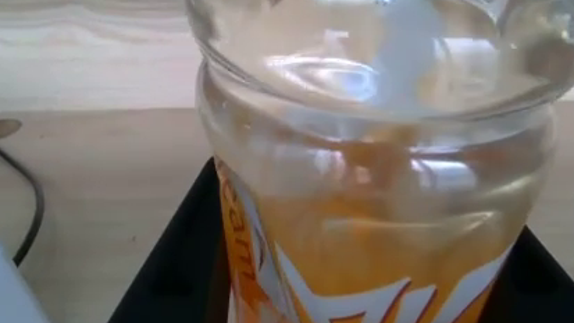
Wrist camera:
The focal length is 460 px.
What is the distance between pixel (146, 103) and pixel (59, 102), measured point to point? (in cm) 9.0
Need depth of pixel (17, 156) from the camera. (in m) 0.398
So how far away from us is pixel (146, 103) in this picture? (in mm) 467
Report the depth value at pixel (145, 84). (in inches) 18.0
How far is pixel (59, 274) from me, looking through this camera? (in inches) 10.9
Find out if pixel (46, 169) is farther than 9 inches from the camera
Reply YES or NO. YES.
